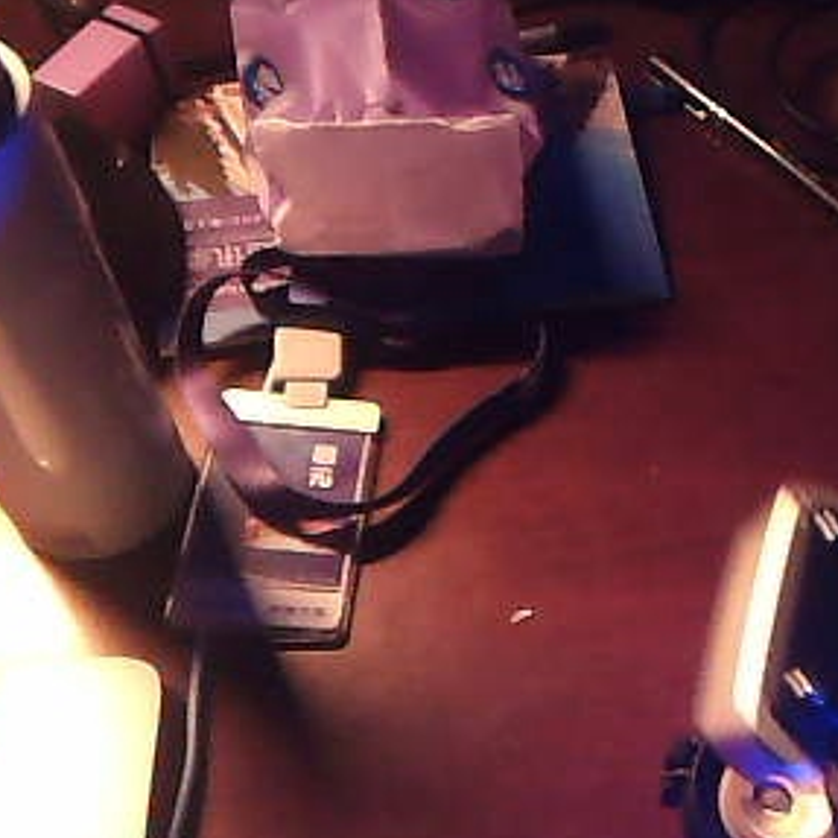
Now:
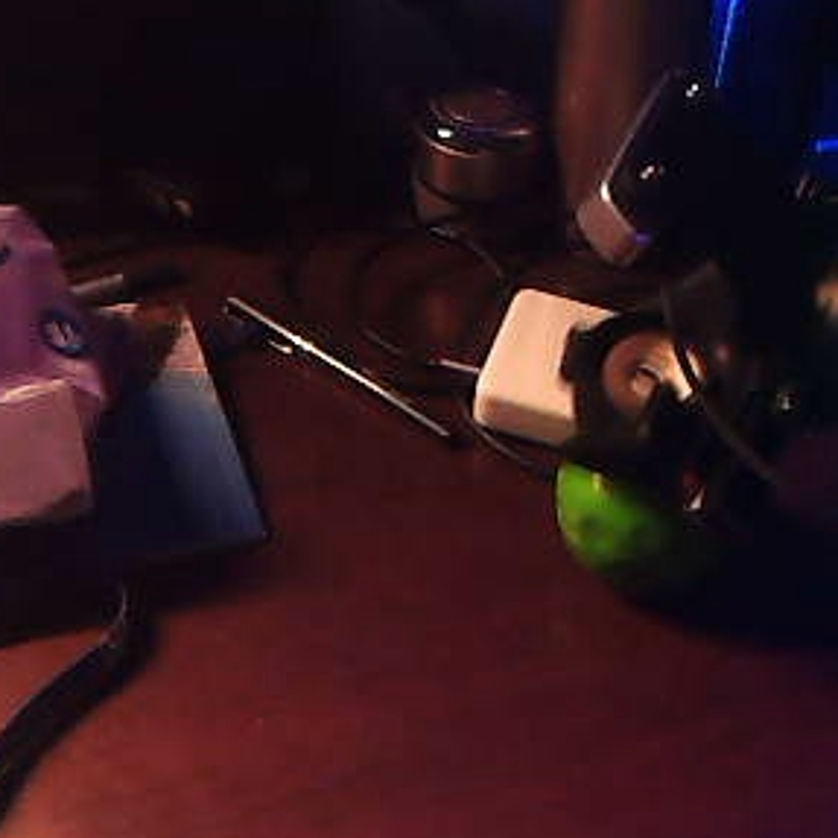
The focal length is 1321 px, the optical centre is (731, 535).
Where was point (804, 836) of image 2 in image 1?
out of view
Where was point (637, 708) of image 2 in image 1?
out of view
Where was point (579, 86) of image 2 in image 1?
out of view
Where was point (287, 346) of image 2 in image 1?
[702, 111]
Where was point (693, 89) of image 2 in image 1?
moved
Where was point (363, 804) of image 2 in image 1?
hidden
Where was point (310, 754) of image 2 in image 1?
[698, 509]
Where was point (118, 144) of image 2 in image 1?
out of view
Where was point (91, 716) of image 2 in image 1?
[506, 443]
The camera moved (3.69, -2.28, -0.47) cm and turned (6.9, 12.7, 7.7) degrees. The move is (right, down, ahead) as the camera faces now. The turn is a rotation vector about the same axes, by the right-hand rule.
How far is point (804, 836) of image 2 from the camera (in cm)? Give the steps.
In image 1: out of view, so can't triangulate
Depth ≈ 51.6 cm
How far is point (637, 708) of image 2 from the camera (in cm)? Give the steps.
In image 1: out of view, so can't triangulate
Depth ≈ 54.3 cm
